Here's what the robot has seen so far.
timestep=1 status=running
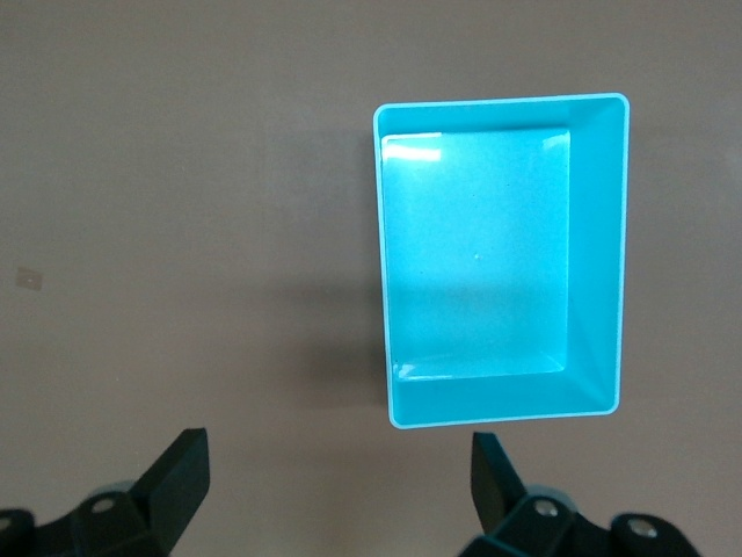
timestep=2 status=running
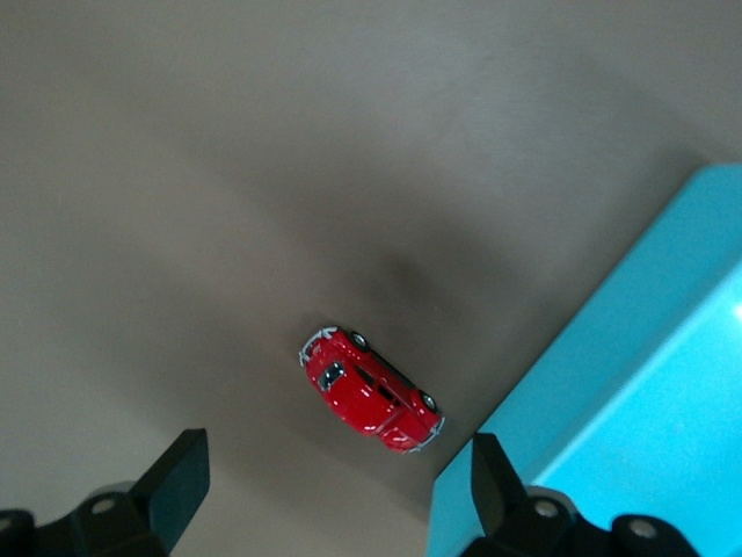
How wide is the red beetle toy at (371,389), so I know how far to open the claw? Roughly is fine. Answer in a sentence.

My estimate is 5 cm.

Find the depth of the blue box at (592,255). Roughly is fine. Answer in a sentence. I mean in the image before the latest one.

It's 49 cm away.

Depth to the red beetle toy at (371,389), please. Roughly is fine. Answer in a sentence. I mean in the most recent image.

That's 30 cm.

